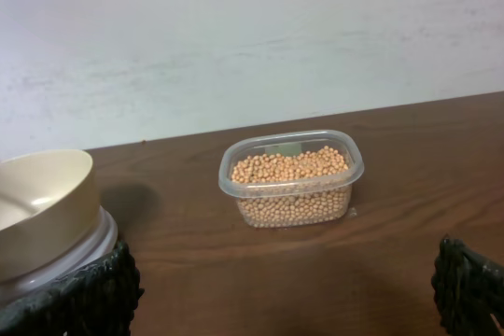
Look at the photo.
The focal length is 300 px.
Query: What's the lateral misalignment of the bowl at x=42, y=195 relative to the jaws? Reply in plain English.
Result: Taken left-right from the claw, the bowl at x=42, y=195 is located 299 millimeters to the left.
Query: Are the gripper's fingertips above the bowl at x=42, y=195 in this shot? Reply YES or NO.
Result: NO.
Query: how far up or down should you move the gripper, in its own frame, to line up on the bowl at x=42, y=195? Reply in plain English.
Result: The up/down offset of the bowl at x=42, y=195 from the tool axis, in the end effector's frame, is 117 millimeters down.
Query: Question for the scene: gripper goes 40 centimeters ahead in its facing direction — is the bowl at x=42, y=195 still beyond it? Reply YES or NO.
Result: NO
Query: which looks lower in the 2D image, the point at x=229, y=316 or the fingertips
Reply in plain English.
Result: The point at x=229, y=316 is lower in the 2D image.
